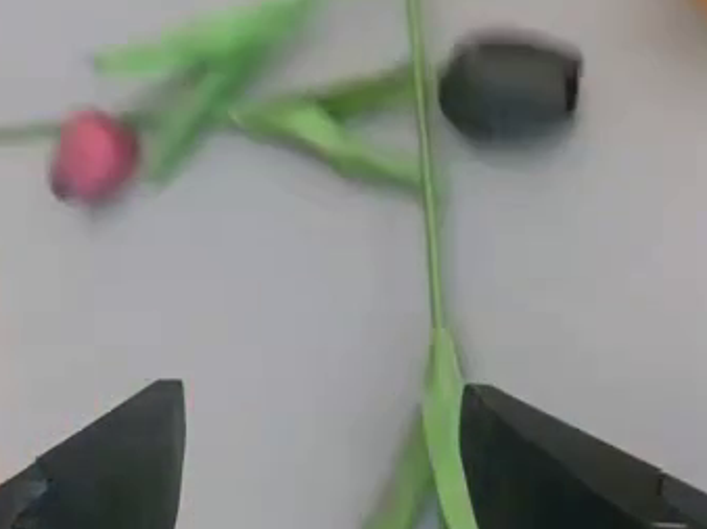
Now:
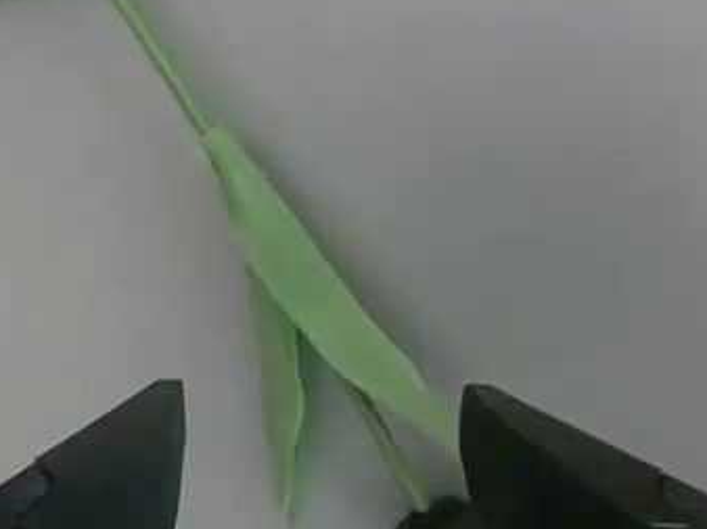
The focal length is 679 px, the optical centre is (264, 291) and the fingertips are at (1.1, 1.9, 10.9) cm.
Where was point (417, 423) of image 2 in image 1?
out of view
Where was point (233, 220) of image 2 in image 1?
[424, 386]
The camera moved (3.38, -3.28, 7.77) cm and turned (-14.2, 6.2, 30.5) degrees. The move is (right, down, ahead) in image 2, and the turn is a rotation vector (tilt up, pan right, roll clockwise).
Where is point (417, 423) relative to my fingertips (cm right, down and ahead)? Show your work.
Match in image 1: out of view, so can't triangulate
Depth ≈ 16.7 cm
Right of the camera = (x − centre x) × depth / focal length = (417 − 264) × 16.7 / 679 = 3.8 cm
Down from the camera = (y − centre y) × depth / focal length = (423 − 291) × 16.7 / 679 = 3.2 cm
Offset = (right, down, depth) − fingertips = (3.8, 3.2, 16.7) − (1.1, 1.9, 10.9) = (2.7, 1.3, 5.8) cm
Between the fingers? no
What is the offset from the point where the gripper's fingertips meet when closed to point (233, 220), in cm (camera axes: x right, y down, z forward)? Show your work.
Match in image 1: (424, 386)
Lens distortion: small
Without the rotation = (424, 386) rotated by (14.2, -6.2, -30.5) degrees = (334, 150)
Disparity in x = 334 − 233 = 101 px
Pixels from centre = 334 − 264 = 70 px
Depth = (focal length × move right − pixels from centre × move ahead) / disparity = (679 × 3.38 − 70 × 7.77) / 101 = (2295.02 − 543.9) / 101 = 1751.12 / 101 = 17.3 cm
Right of the camera = (x − centre x) × depth / focal length = (233 − 264) × 17.3 / 679 = -0.8 cm
Down from the camera = (y − centre y) × depth / focal length = (220 − 291) × 17.3 / 679 = -1.8 cm
Offset = (right, down, depth) − fingertips = (-0.8, -1.8, 17.3) − (1.1, 1.9, 10.9) = (-1.9, -3.7, 6.4) cm
Between the fingers? no
